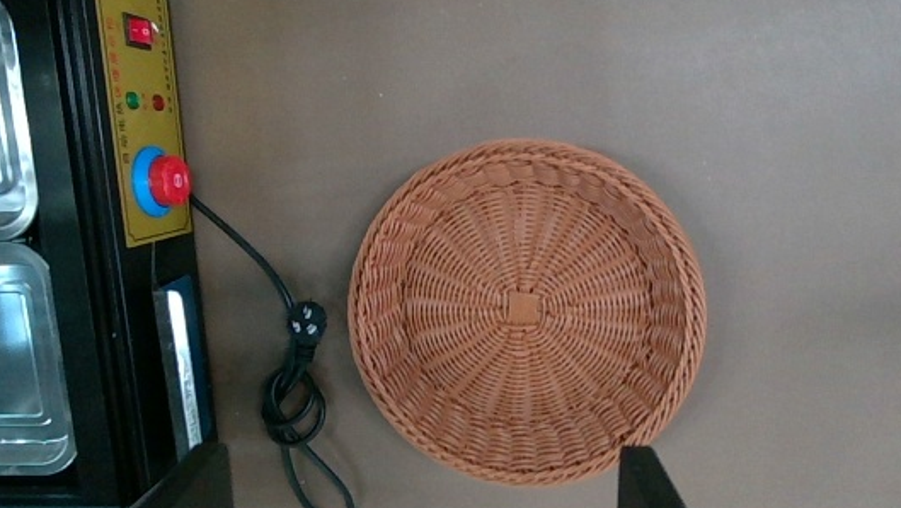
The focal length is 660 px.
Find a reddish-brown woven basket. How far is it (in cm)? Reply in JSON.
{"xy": [527, 311], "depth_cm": 57.6}
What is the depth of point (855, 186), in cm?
55.0
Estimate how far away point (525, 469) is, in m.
0.563
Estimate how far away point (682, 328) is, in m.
0.531
